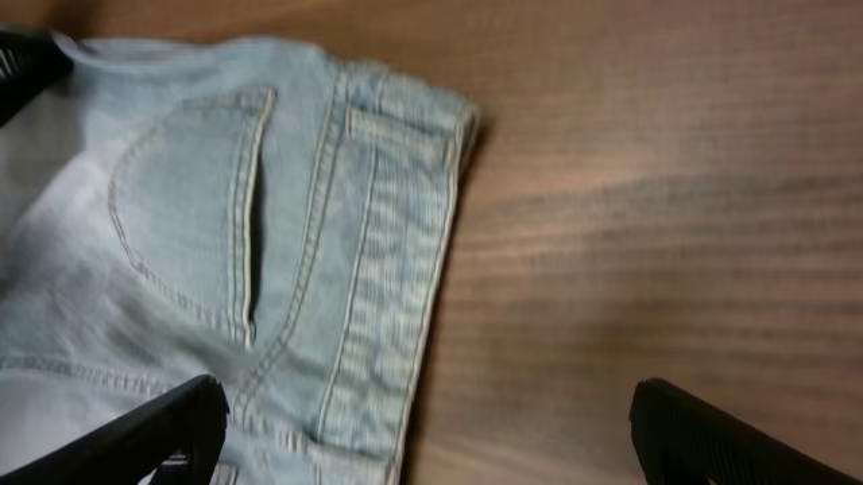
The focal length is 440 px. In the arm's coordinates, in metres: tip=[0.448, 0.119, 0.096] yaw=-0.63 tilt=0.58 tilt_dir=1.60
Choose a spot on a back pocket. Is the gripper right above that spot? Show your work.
Back pocket: at (181, 189)
Spot straight below the gripper: (515, 325)
Gap right in the picture ≈ -0.210 m
Gap up in the picture ≈ 0.069 m
Picture right, in the arm's axes = (cos(yaw), sin(yaw)) = (cos(-0.63), sin(-0.63)) = (0.808, -0.589)
Picture up, in the arm's axes = (-sin(yaw), cos(yaw)) = (0.589, 0.808)
Move = gap right × picture right + gap up × picture up = -0.210 × (0.808, -0.589) + 0.069 × (0.589, 0.808) = (-0.129, 0.179) m
Goal = tip + move = (0.448, 0.119) + (-0.129, 0.179) = (0.319, 0.298) m
Length of the move = √((-0.129)² + 0.179²) = 0.221 m
Lined up (within 0.02 m)? 0.221 ≥ 0.02, so no
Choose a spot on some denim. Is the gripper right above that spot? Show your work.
Denim: at (229, 173)
Spot straight below the gripper: (515, 325)
Gap right in the picture ≈ -0.167 m
Gap up in the picture ≈ 0.076 m
Picture right, in the arm's axes = (cos(yaw), sin(yaw)) = (cos(-0.63), sin(-0.63)) = (0.808, -0.589)
Picture up, in the arm's axes = (-sin(yaw), cos(yaw)) = (0.589, 0.808)
Move = gap right × picture right + gap up × picture up = -0.167 × (0.808, -0.589) + 0.076 × (0.589, 0.808) = (-0.090, 0.160) m
Goal = tip + move = (0.448, 0.119) + (-0.090, 0.160) = (0.358, 0.279) m
Length of the move = √((-0.090)² + 0.160²) = 0.184 m
Lined up (within 0.02 m)? 0.184 ≥ 0.02, so no
